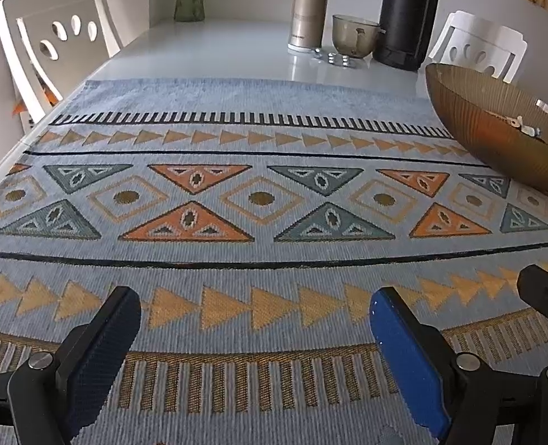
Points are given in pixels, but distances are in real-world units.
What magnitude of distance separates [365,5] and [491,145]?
87.8 centimetres

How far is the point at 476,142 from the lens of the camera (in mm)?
300

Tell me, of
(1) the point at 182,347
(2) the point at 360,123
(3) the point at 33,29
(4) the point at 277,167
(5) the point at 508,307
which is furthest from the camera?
(3) the point at 33,29

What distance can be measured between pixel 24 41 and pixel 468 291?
71.8 cm

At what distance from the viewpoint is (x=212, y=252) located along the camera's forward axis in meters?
0.203

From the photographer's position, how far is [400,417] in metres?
0.136

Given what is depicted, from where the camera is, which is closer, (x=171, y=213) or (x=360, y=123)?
(x=171, y=213)

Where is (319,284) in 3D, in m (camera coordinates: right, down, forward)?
(0.026, 0.036, 0.194)

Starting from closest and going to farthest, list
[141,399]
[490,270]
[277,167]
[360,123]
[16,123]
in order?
[141,399] < [490,270] < [277,167] < [360,123] < [16,123]

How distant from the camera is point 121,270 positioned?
7.20 inches

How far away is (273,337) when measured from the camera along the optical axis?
165 millimetres

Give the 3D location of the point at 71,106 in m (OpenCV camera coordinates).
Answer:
(-0.239, -0.135, 0.339)

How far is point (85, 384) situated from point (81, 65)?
0.739m

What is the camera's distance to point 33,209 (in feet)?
0.677

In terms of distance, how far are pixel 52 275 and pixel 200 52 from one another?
1.642 feet

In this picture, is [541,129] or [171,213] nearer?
[171,213]

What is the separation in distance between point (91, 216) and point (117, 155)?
8.0cm

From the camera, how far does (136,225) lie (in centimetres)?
21.2

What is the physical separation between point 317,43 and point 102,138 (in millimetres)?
507

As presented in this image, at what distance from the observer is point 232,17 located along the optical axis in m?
0.889

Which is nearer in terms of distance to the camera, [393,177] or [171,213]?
[171,213]

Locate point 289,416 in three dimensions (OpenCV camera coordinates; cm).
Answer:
(0.8, 8.6, 13.4)

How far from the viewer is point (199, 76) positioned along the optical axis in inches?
17.31
